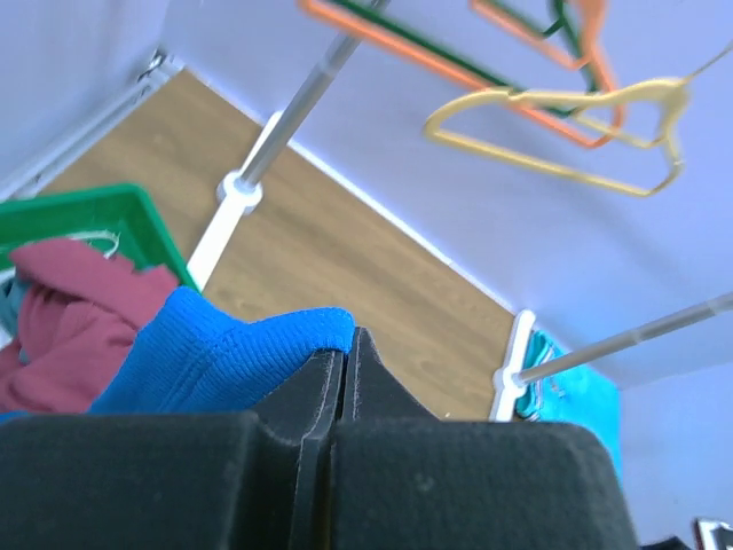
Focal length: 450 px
Query: how far is point (300, 379) from the maroon cloth at (69, 321) in real life
A. 36 inches
B. 15 inches
C. 56 inches
D. 23 inches
Result: B. 15 inches
Query: Is point (680, 130) nearer to the camera than point (550, 218), or the other way round?
A. point (550, 218)
B. point (680, 130)
Result: B. point (680, 130)
Query: what depth is the maroon cloth at (69, 321) at
A. 15 inches
B. 22 inches
C. 31 inches
D. 45 inches
Result: A. 15 inches
Query: Next, the distance between point (406, 408) and point (191, 60).
A. 101 inches
B. 56 inches
C. 31 inches
D. 183 inches
Result: C. 31 inches
Query: what is distance of point (427, 366) to the camera
A. 29 inches
B. 20 inches
Result: A. 29 inches
Query: Checking: how far is point (406, 408) from my camera right now?
A. 1 inch
B. 3 inches
C. 2 inches
D. 6 inches
Result: B. 3 inches
Query: What's the distance from my viewpoint to point (300, 379)?
A. 4 inches
B. 2 inches
Result: A. 4 inches
